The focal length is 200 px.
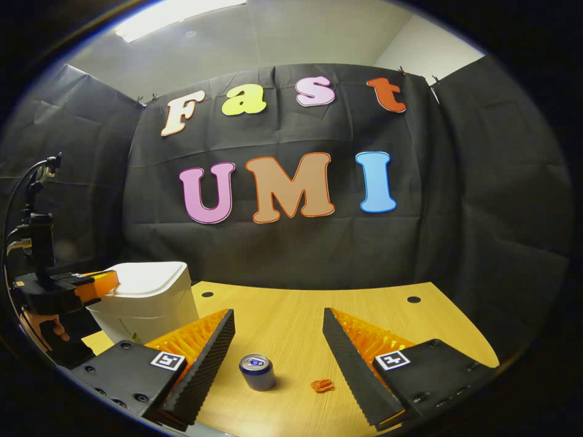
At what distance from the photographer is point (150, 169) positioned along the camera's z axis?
35.18 inches

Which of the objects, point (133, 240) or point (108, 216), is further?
point (133, 240)

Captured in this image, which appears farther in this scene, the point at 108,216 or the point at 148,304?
the point at 108,216

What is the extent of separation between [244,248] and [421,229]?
81.8 centimetres

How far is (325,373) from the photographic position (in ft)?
1.024

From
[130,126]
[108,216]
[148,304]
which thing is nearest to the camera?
[148,304]

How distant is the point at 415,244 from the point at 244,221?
0.784 meters

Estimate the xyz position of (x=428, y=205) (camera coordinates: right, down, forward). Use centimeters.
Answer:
(64.4, -8.9, 79.6)

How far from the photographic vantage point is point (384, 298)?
67.7 cm

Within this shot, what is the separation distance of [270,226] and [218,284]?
412 mm

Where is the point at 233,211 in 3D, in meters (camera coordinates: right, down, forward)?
(-0.251, -0.039, 0.866)

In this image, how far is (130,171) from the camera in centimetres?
90.1

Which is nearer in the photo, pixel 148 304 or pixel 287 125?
pixel 148 304

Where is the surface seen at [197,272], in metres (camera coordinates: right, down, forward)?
(-0.464, 0.294, 0.894)

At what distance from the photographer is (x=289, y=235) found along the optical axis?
0.851 m

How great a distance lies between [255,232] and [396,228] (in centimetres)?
61.9

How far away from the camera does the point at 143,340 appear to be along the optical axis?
0.708 ft

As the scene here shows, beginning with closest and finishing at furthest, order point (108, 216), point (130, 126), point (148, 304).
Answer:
point (148, 304), point (108, 216), point (130, 126)

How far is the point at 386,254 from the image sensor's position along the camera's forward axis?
32.04 inches

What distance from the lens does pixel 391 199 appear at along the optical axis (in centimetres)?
81.4

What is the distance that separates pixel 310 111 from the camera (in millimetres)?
850

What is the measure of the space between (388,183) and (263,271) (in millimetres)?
709

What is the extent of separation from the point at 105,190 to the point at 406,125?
5.314ft
